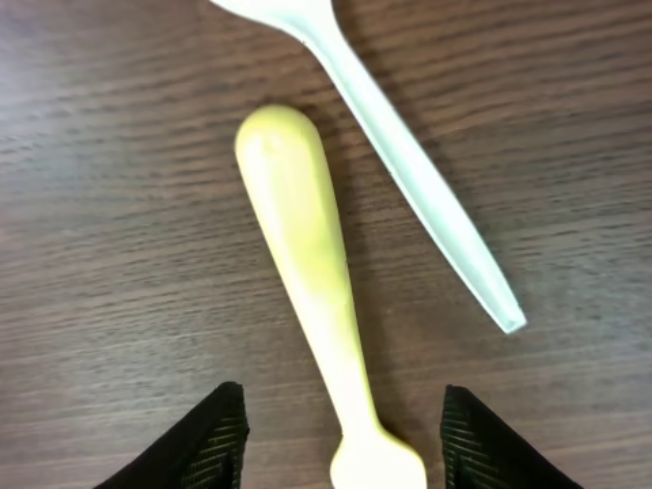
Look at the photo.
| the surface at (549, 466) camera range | 6.0 centimetres |
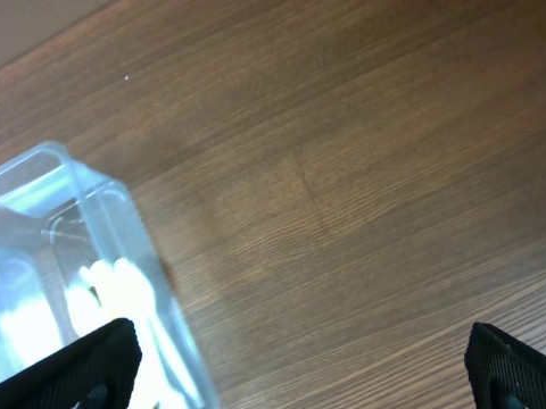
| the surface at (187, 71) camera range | 42.9 centimetres |
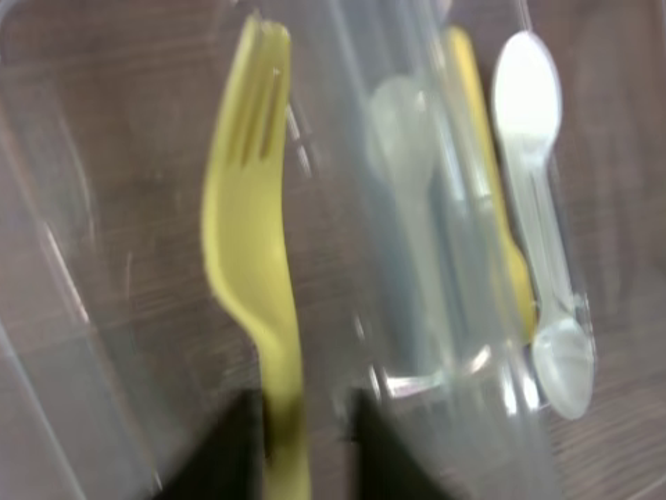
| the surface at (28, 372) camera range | 17.9 centimetres |
